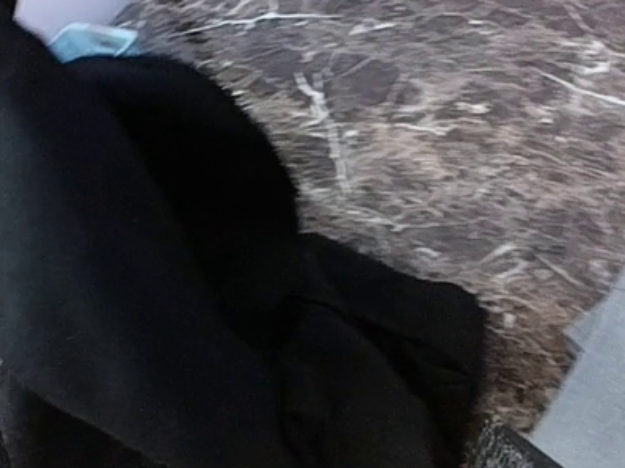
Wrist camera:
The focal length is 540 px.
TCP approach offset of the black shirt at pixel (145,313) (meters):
0.05
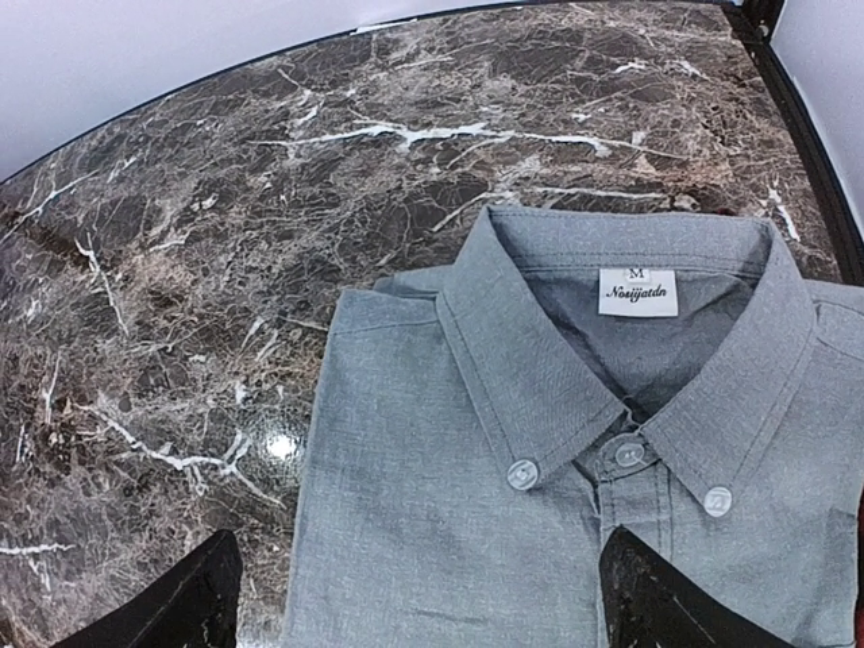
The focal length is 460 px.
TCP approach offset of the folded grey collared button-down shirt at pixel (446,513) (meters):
0.06
